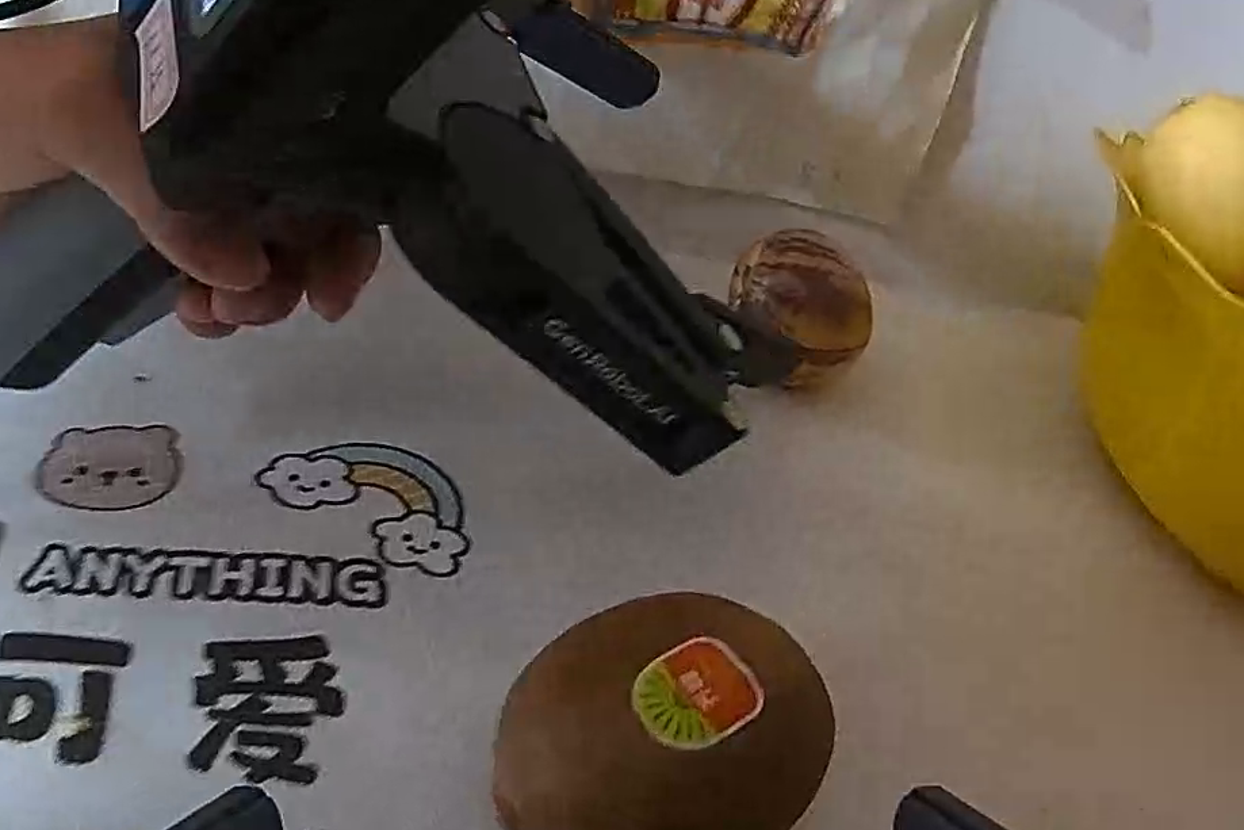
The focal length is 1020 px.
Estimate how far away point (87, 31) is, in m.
0.162
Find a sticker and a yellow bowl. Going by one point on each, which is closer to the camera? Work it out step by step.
Sticker: pixel (700, 688), depth ~ 16.6 cm
Yellow bowl: pixel (1241, 438), depth ~ 24.2 cm
Compare the depths: 16.6 < 24.2
Closer: sticker
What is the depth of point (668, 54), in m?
0.298
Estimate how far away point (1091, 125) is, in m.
0.329
